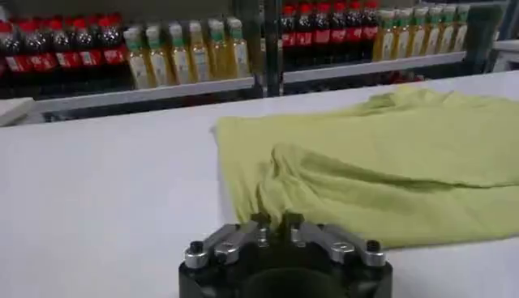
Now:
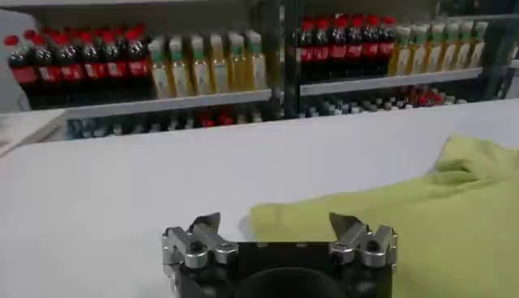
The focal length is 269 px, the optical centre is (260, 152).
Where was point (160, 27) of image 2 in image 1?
[138, 17]
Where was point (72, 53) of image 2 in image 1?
[42, 42]
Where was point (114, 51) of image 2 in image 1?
[88, 39]
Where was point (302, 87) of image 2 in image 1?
[285, 74]
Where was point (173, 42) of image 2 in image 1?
[151, 29]
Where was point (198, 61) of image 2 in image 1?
[177, 49]
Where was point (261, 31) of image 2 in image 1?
[242, 19]
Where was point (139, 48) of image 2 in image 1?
[114, 36]
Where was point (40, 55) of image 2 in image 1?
[7, 44]
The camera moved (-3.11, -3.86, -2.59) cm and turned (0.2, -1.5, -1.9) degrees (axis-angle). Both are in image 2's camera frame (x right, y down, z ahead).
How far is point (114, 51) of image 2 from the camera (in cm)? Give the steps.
Same point in image 1: (88, 39)
Lens distortion: small
With the camera's turn undone = (88, 39) rotated by (-0.2, 1.5, 1.9) degrees = (102, 36)
Parallax in y = 36 - 51 = -15 px
Pixels from centre = 36 - 152 = -116 px
Depth = (focal length * move down - pixels from centre * move ahead) / parallax = (269 * (-3.86) - (-116) * (-2.59)) / (-15) = (-1038.34 - 300.44) / (-15) = -1338.78 / (-15) = 89.3 cm
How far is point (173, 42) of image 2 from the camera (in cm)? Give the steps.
Same point in image 1: (151, 29)
Lens distortion: small
With the camera's turn undone = (151, 29) rotated by (-0.2, 1.5, 1.9) degrees = (163, 28)
Parallax in y = 28 - 42 = -14 px
Pixels from centre = 28 - 152 = -124 px
Depth = (focal length * move down - pixels from centre * move ahead) / parallax = (269 * (-3.86) - (-124) * (-2.59)) / (-14) = (-1038.34 - 321.16) / (-14) = -1359.5 / (-14) = 97.1 cm
